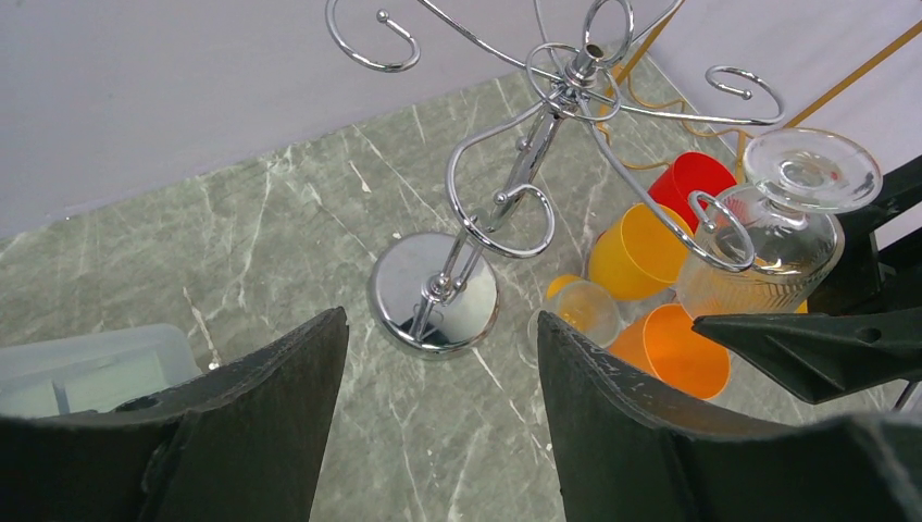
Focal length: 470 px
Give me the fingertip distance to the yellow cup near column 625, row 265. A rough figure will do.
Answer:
I estimate 319 mm.
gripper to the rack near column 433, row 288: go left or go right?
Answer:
For the rack near column 433, row 288, it's left.
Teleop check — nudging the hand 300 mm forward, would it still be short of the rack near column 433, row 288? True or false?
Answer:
False.
